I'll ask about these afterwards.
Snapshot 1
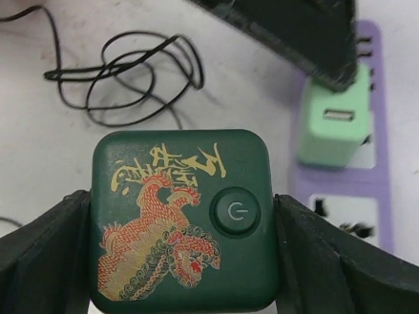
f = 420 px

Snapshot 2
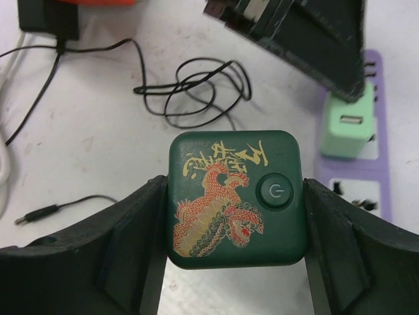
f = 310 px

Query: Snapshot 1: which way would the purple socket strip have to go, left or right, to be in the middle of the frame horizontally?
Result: Left
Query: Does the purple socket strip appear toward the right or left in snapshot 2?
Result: Right
